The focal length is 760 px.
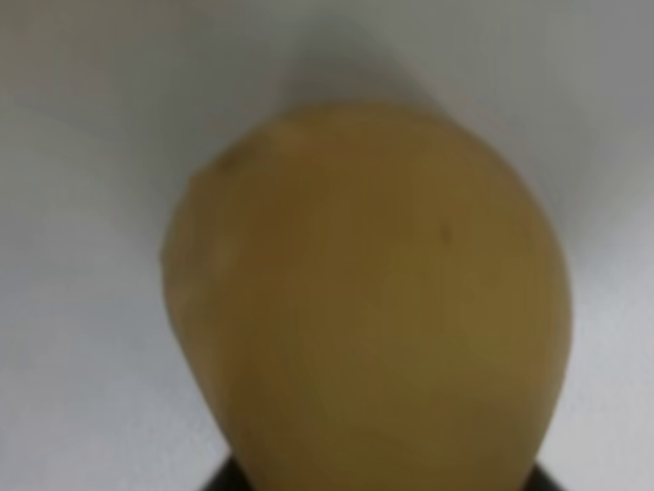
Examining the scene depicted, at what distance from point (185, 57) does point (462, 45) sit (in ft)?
0.12

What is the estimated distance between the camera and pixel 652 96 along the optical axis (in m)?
0.10

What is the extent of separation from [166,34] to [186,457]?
0.07 m

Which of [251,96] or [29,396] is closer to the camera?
[251,96]

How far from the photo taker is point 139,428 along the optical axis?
0.12m

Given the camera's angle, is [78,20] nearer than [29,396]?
Yes

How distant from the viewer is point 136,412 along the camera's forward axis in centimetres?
12.0

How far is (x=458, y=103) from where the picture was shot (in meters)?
0.10

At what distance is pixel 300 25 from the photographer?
3.77 inches

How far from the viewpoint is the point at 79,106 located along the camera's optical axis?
10.2cm

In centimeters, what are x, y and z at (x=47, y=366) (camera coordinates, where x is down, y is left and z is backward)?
(1.8, 4.2, -11.7)

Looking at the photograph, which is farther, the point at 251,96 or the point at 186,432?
the point at 186,432

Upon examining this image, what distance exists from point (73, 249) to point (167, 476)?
41mm

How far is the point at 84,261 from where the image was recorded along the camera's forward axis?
0.359 feet

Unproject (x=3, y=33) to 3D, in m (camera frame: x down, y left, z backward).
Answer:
(-0.027, 0.041, -0.100)

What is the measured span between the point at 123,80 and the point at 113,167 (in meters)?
0.01

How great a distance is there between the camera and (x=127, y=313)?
0.371ft

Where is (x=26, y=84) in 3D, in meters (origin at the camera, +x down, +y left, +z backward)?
(-0.021, 0.039, -0.102)

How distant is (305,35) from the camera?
0.10 m

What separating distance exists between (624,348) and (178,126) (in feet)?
0.23

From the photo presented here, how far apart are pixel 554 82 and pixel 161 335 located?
66 millimetres
